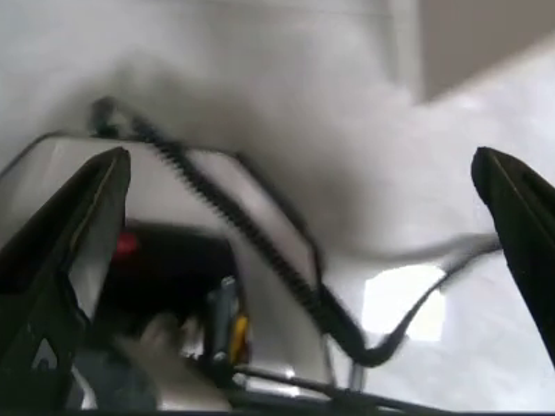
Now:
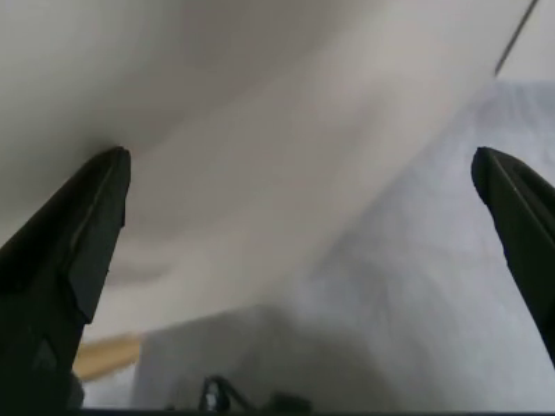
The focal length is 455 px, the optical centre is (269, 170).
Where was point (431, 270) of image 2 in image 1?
[348, 30]
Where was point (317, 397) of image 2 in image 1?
[249, 150]
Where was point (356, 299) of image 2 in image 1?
[281, 63]
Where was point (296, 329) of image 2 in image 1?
[228, 95]
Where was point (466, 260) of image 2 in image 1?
[378, 19]
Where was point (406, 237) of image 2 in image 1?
[326, 2]
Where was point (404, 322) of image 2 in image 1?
[323, 78]
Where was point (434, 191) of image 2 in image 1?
out of view
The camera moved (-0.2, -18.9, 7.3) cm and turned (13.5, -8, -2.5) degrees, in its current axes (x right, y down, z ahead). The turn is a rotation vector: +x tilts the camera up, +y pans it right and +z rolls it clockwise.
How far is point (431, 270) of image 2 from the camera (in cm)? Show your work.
Same point in image 1: (348, 30)
Lens distortion: small
Corrected for the turn = (348, 30) rotated by (-13.5, 8, 2.5) degrees = (415, 144)
Parallax in y = 144 - 270 = -126 px
Pixels from centre = 144 - 170 = -26 px
Depth = (focal length · move down - pixels from centre · move ahead) / parallax = (455 · (-18.9) - (-26) · 7.3) / (-126) = (-8599.5 - (-189.8)) / (-126) = -8409.7 / (-126) = 66.7 cm
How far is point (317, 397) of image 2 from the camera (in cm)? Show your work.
Same point in image 1: (249, 150)
Lens distortion: small
Corrected for the turn = (249, 150) rotated by (-13.5, 8, 2.5) degrees = (312, 259)
Parallax in y = 259 - 397 = -138 px
Pixels from centre = 259 - 170 = 89 px
Depth = (focal length · move down - pixels from centre · move ahead) / parallax = (455 · (-18.9) - 89 · 7.3) / (-138) = (-8599.5 - 649.7) / (-138) = -9249.2 / (-138) = 67.0 cm
